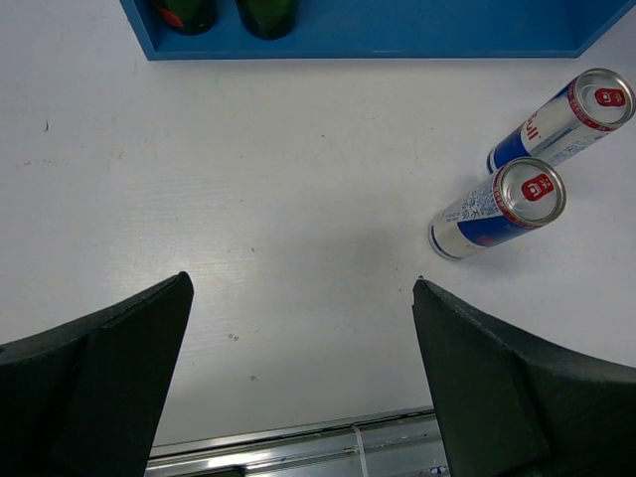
Out of the beverage near [268, 19] and the slim can near [520, 199], closest to the camera is the slim can.
The slim can near [520, 199] is roughly 48 millimetres across.
The distance of the beverage near [268, 19] from the slim can near [520, 199] is about 299 millimetres.
